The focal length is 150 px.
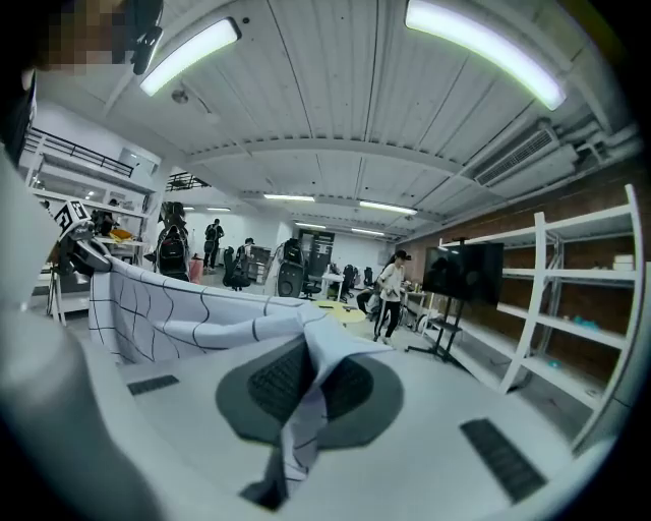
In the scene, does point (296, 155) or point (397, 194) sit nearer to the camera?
point (296, 155)

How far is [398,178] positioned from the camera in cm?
234.9

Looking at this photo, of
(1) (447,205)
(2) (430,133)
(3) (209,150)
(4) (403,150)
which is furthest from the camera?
(1) (447,205)

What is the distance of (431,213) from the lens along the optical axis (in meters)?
3.261

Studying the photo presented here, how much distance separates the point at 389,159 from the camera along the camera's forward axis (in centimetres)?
171.2

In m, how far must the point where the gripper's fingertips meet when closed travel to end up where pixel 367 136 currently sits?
2.303

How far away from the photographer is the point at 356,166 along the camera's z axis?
2.292 meters

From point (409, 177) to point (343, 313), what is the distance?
248.0cm

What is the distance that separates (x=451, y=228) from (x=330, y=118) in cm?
354.5

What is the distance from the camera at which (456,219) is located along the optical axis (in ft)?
8.874

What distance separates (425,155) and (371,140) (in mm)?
763

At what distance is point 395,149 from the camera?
5.377 feet

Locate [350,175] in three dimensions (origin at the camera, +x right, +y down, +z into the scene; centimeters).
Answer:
(62.2, -156.4, 261.4)

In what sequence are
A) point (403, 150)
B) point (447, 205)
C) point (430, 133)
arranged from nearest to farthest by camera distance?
1. point (430, 133)
2. point (403, 150)
3. point (447, 205)

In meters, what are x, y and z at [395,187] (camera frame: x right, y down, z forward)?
(1.545, -1.417, 2.676)

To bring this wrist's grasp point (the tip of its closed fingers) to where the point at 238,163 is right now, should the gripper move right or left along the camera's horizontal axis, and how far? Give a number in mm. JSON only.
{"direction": "left", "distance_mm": 1523}

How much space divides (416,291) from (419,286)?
16.3cm

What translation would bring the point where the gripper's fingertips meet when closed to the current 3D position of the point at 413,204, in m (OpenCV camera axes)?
(2.271, -1.351, 3.027)

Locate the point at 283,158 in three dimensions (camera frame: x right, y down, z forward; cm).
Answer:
(-58.6, -176.0, 235.1)

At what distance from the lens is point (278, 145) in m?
1.899

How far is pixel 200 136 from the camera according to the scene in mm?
1707

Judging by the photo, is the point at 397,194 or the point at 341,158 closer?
the point at 341,158

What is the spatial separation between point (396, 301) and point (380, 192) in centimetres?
227.0

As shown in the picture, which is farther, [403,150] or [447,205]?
[447,205]

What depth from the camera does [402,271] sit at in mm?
2176

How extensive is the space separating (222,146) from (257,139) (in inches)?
28.92
